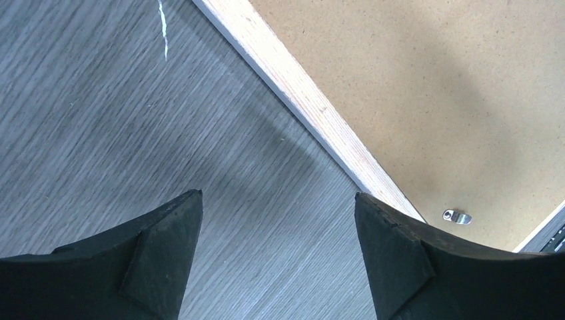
Q: Is the small metal clip located at column 454, row 216 left or right of the gripper, and by how much in millimeters? Format: JSON Positive means left.
A: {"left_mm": -123}
Q: How deep is the small metal clip located at column 454, row 216 relative to the fingertips, in the gripper's pointing direction in millimeters? Format: JSON
A: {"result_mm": 17}
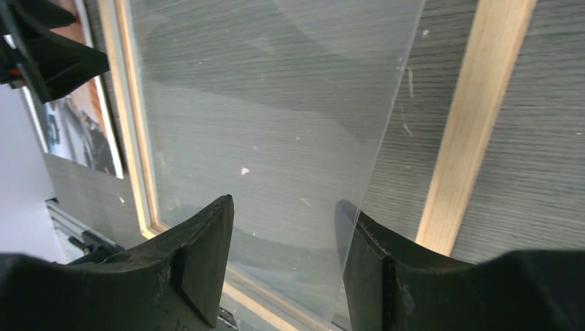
Q: Is the pane located at column 271, row 75 left or right of the gripper, and by how much in millimeters? Format: JSON Count left as positive.
A: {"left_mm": 9}
Q: How deep is the pane located at column 271, row 75 relative to the fingertips, in the gripper's pointing direction in millimeters? Format: JSON
A: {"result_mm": 107}
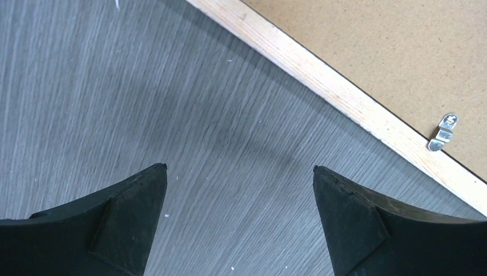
Q: Is the small metal clip located at column 443, row 136 left or right of the gripper, and by how much in millimeters? Format: JSON Count left as positive.
A: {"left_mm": -115}
Q: How deep is the small metal clip located at column 443, row 136 relative to the fingertips, in the gripper's pointing direction in millimeters? Format: JSON
A: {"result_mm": 7}
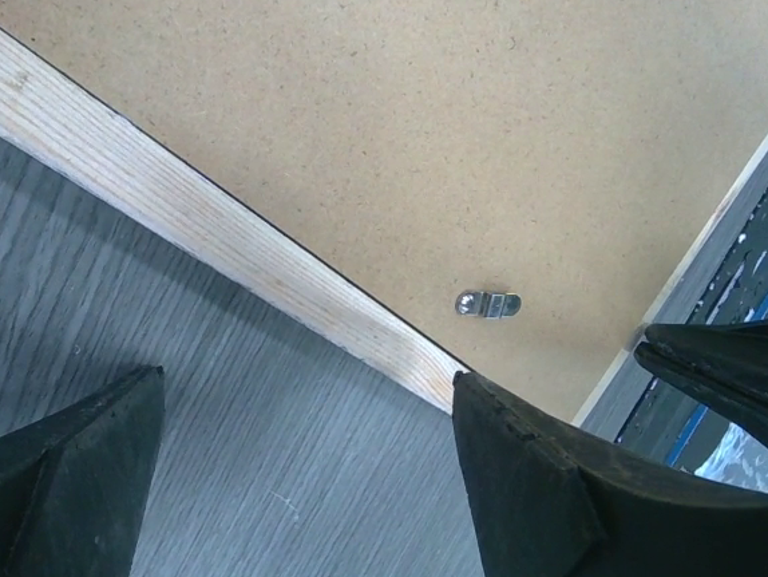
Q: Is the small metal clip located at column 487, row 305 left or right of the gripper, and by how much in millimeters? Format: JSON Positive means left.
A: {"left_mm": -54}
Q: How deep is the small metal clip located at column 487, row 305 relative to the fingertips, in the gripper's pointing direction in millimeters? Format: JSON
A: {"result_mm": 30}
